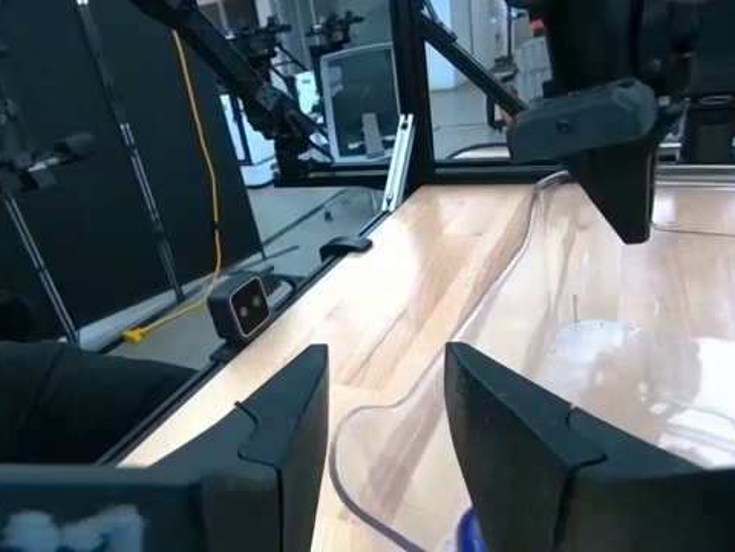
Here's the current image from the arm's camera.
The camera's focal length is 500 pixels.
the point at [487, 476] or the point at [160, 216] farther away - The point at [160, 216]
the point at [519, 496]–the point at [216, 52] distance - 78.2 centimeters
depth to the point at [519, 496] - 7.2 centimeters
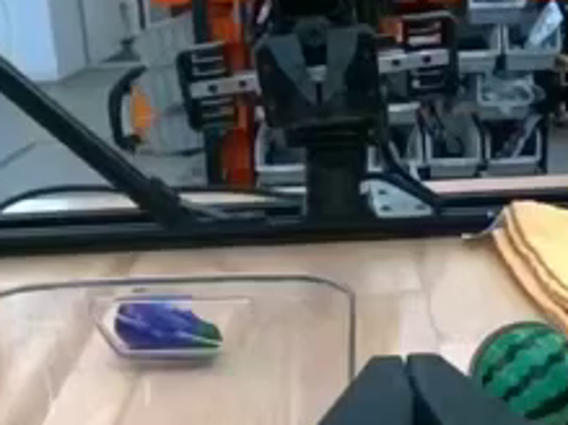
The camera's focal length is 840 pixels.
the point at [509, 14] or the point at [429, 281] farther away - The point at [509, 14]
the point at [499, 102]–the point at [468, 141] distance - 15.3 centimeters
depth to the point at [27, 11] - 446.0 centimeters
